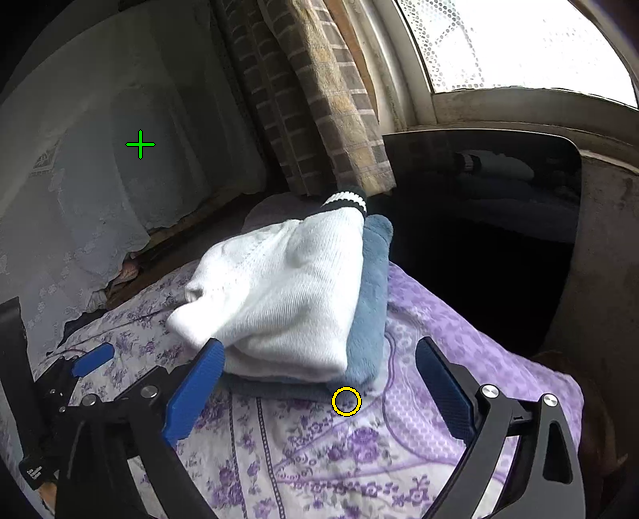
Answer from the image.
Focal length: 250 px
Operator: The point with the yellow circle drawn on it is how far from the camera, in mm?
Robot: 211 millimeters
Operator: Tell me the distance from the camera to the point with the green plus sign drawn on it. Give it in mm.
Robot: 502 millimeters
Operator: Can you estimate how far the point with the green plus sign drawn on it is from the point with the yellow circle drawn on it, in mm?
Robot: 790 millimeters
